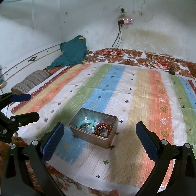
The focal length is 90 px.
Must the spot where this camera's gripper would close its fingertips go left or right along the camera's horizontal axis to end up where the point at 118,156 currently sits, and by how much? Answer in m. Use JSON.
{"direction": "right", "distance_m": 0.056}

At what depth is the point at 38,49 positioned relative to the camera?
2.905ft

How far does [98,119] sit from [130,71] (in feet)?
1.666

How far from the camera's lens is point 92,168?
21.0 centimetres

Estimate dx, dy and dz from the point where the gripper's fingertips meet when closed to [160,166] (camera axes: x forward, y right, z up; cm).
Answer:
(-8.9, 3.7, -1.2)

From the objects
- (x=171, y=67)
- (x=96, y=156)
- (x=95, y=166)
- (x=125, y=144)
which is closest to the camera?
(x=95, y=166)

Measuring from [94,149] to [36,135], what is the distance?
25.6 cm

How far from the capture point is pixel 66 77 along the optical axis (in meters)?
0.716

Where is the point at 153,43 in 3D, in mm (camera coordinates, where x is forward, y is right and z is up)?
(762, 605, 600)

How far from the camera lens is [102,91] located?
1.688 ft

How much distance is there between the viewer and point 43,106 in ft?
1.517

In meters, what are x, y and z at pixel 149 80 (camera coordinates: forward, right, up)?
(0.546, 0.347, 0.117)

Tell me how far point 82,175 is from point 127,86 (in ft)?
1.589

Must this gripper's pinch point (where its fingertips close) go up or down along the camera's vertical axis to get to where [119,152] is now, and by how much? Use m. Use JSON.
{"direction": "down", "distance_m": 0.133}

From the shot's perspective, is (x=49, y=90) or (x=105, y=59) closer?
(x=49, y=90)

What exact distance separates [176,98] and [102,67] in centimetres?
60.6

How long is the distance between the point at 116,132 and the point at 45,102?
42.9cm

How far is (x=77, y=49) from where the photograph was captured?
1.039 meters

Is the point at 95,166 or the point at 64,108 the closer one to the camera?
the point at 95,166

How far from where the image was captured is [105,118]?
1.050 ft

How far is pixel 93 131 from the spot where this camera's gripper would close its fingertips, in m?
0.214

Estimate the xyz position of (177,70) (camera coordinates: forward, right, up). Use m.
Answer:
(0.605, 0.746, 0.263)

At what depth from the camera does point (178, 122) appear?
280mm

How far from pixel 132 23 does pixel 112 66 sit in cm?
59.8

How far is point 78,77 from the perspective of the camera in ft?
2.253

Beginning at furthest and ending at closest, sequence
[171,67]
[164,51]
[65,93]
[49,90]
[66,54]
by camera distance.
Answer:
[66,54] → [164,51] → [171,67] → [49,90] → [65,93]

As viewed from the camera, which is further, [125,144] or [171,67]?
[171,67]
